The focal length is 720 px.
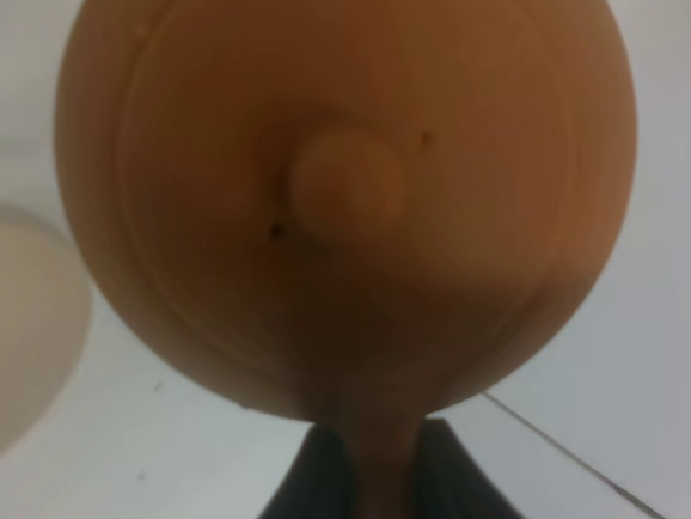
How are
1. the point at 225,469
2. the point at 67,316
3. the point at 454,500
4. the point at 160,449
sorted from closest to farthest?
the point at 454,500 < the point at 67,316 < the point at 160,449 < the point at 225,469

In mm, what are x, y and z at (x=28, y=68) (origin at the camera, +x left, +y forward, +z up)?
(85, 196, 51)

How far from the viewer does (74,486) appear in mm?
334

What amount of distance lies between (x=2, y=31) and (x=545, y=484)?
0.440 metres

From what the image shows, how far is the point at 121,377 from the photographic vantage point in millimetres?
319

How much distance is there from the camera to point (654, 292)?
425 millimetres

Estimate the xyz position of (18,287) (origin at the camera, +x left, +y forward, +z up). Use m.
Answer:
(0.110, 0.243, -0.009)

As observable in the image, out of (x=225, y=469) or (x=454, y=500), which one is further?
(x=225, y=469)

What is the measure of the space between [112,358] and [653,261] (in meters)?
0.303

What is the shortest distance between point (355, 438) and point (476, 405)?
43.4 cm

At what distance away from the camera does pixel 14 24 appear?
18.6 centimetres

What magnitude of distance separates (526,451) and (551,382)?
58 mm

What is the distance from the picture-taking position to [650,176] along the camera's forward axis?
0.412 meters

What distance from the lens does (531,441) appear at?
19.66 inches

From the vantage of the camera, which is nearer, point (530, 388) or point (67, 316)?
point (67, 316)

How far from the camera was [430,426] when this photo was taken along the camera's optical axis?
0.367 ft

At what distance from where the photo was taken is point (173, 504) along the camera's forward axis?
0.429 m

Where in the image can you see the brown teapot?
(346,197)
